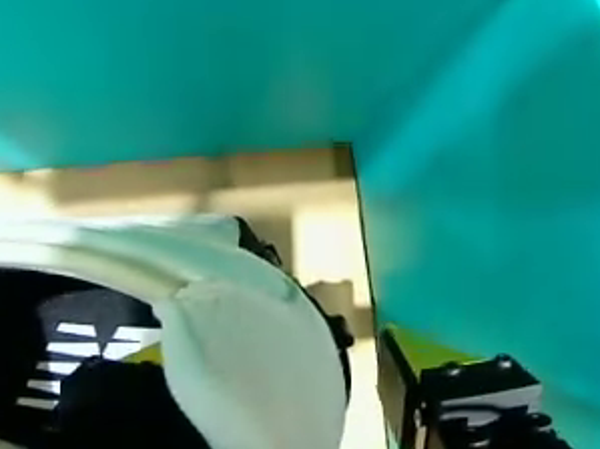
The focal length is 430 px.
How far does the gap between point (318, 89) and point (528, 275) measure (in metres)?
0.077

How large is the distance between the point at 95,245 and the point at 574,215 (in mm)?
96

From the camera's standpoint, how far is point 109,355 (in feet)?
0.383

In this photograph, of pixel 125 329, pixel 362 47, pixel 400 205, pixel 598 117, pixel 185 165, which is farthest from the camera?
pixel 185 165

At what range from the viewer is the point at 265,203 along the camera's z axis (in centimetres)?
17.6

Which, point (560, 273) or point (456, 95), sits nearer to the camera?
point (560, 273)

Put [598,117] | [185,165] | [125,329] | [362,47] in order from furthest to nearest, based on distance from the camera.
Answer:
[185,165] > [125,329] > [362,47] > [598,117]

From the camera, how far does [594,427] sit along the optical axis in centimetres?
6.6

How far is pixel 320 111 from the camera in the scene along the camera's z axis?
0.139 meters

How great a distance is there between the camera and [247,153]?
0.174 metres

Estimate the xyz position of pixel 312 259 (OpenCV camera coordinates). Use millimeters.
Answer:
(5, 15, 179)

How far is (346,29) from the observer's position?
0.285ft

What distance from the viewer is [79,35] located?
2.82 inches

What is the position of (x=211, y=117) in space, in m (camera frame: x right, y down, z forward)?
(-0.028, -0.034, 0.130)

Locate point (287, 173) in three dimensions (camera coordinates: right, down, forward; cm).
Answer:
(-0.5, -2.1, 17.8)

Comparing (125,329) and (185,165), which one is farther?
(185,165)

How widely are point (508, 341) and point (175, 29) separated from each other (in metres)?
0.106

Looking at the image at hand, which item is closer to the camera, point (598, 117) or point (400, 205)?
point (598, 117)

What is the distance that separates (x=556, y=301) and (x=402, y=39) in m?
0.071

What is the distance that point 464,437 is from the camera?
0.068 meters

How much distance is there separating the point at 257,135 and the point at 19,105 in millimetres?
86

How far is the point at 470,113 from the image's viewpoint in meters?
0.100

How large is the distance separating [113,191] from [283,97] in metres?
0.085
